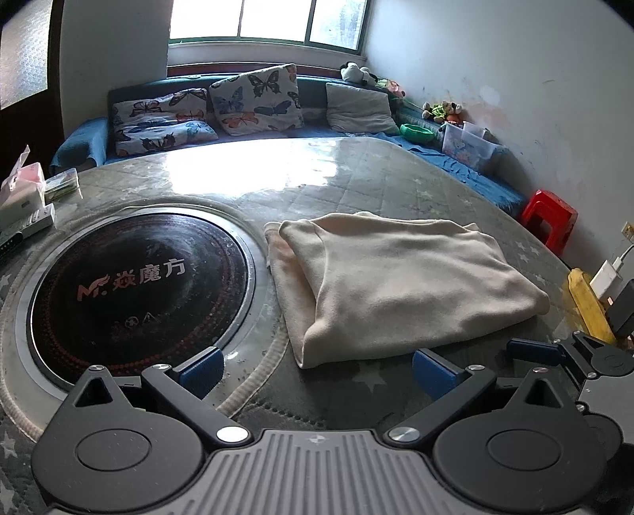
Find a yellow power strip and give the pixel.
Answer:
(591, 305)

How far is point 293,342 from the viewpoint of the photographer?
20.0cm

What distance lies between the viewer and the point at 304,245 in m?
0.248

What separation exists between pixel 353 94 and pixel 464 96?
0.928 metres

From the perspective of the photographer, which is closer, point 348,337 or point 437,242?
point 348,337

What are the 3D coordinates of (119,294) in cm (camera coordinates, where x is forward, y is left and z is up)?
(21.7, 17.6, -1.4)

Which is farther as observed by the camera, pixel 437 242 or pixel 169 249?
pixel 437 242

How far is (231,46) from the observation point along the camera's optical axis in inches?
75.25

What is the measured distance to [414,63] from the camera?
2102mm

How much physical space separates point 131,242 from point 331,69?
9.055ft

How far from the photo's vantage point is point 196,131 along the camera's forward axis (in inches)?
54.74

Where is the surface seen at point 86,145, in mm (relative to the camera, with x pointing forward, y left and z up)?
(872, 1007, 572)

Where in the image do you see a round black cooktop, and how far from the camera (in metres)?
(135, 289), 0.224 metres

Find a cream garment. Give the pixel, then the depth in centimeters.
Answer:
[400, 277], 24.9 centimeters

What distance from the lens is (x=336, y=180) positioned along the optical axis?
17.19 inches

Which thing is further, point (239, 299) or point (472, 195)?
point (472, 195)

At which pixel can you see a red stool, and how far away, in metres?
(549, 218), 1.327 metres

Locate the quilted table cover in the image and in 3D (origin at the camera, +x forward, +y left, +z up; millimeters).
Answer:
[357, 186], at (431, -58, 139)

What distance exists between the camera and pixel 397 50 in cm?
220.0

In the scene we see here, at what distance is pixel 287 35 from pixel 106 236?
9.931 feet

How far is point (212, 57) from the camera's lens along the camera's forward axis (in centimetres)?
188.9

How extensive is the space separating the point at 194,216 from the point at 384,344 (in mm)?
255
